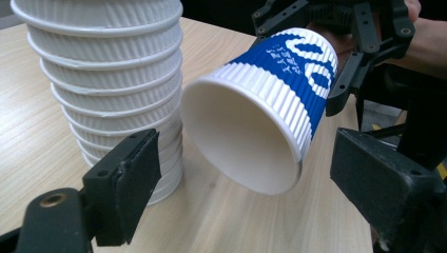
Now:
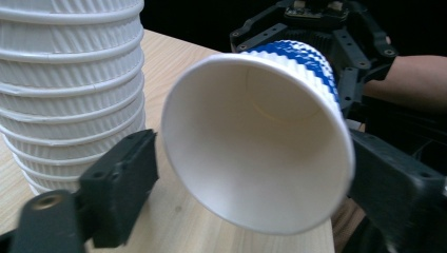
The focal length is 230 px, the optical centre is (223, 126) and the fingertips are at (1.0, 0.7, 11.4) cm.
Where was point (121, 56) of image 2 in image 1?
[163, 31]
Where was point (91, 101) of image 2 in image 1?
[137, 75]
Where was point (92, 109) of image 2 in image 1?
[137, 82]
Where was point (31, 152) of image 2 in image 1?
[86, 123]
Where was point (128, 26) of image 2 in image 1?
[169, 1]
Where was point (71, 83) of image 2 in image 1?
[120, 57]
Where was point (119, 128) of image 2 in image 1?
[161, 102]
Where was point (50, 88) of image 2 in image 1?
[102, 61]
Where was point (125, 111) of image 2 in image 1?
[166, 86]
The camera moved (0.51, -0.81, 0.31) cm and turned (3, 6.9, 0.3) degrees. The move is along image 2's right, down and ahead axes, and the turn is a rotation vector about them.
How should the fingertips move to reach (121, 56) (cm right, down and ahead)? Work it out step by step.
Same point in image 1: (163, 31)
Lens distortion: small
Without the rotation = (163, 31) rotated by (-3, -6.9, -0.3) degrees = (133, 42)
Shift in y = 42 - 56 = -14 px
Pixels from centre = 42 - 126 = -84 px
Depth = (focal length × move down - pixels from centre × move ahead) / shift = (230 × (-0.81) - (-84) × 0.31) / (-14) = (-186.3 - (-26.04)) / (-14) = -160.26 / (-14) = 11.4 cm
Right of the camera = (x - centre x) × depth / focal length = (121 - 223) × 11.4 / 230 = -5.1 cm
Down from the camera = (y - centre y) × depth / focal length = (56 - 126) × 11.4 / 230 = -3.5 cm
From the fingertips = (right, down, depth) - fingertips = (-5.1, -3.5, 11.4) - (1.0, 0.7, 11.4) = (-6.1, -4.2, 0.0) cm
If I closed now, would that point be between the fingertips? no
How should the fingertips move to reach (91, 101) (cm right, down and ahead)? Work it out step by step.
Same point in image 1: (137, 75)
Lens distortion: small
Without the rotation = (137, 75) rotated by (-3, -6.9, -0.3) degrees = (105, 86)
Shift in y = 86 - 101 = -15 px
Pixels from centre = 86 - 126 = -40 px
Depth = (focal length × move down - pixels from centre × move ahead) / shift = (230 × (-0.81) - (-40) × 0.31) / (-15) = (-186.3 - (-12.4)) / (-15) = -173.9 / (-15) = 11.6 cm
Right of the camera = (x - centre x) × depth / focal length = (91 - 223) × 11.6 / 230 = -6.7 cm
Down from the camera = (y - centre y) × depth / focal length = (101 - 126) × 11.6 / 230 = -1.3 cm
From the fingertips = (right, down, depth) - fingertips = (-6.7, -1.3, 11.6) - (1.0, 0.7, 11.4) = (-7.7, -2.0, 0.2) cm
If I closed now, would that point be between the fingertips? no
